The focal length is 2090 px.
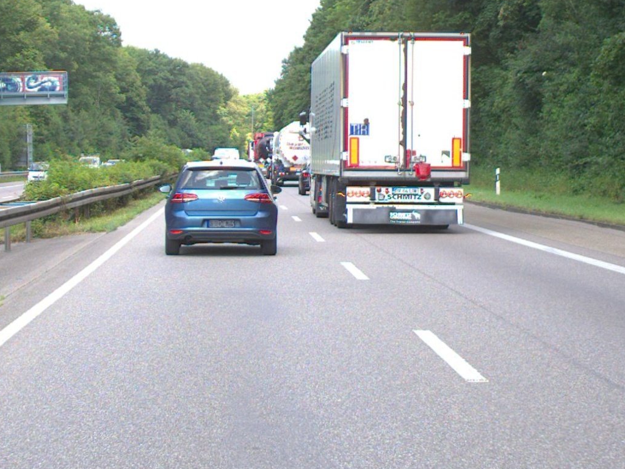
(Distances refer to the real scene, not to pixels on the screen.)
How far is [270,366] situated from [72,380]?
1.59 m

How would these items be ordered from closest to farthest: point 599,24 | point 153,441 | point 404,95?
point 153,441 < point 404,95 < point 599,24

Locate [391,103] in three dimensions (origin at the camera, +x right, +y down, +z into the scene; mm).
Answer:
(1548, -2541, 40888)

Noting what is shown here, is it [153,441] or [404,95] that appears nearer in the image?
[153,441]

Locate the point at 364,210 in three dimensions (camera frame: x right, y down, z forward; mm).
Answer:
(1065, -480, 43211)

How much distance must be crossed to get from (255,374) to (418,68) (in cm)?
2680

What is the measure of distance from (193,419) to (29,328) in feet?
20.3

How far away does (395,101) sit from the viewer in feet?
134

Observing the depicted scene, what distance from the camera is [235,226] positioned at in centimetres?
3063

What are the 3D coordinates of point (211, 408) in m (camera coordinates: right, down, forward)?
(-0.61, 1.04, 12.54)

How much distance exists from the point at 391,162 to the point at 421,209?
3.58ft

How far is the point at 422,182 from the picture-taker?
135ft

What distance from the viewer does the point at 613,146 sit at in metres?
66.1

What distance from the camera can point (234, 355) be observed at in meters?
15.8

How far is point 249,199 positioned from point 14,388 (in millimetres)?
17367

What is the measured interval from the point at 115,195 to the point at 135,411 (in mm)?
38309

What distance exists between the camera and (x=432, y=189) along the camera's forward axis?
41.0 metres

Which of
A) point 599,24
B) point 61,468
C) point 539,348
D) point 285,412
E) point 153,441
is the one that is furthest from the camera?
point 599,24

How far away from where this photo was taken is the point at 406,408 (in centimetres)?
1263

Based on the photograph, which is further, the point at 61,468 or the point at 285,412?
the point at 285,412

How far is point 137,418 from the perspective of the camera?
39.7ft

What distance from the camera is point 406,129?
4095 centimetres

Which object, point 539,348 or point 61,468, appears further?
point 539,348
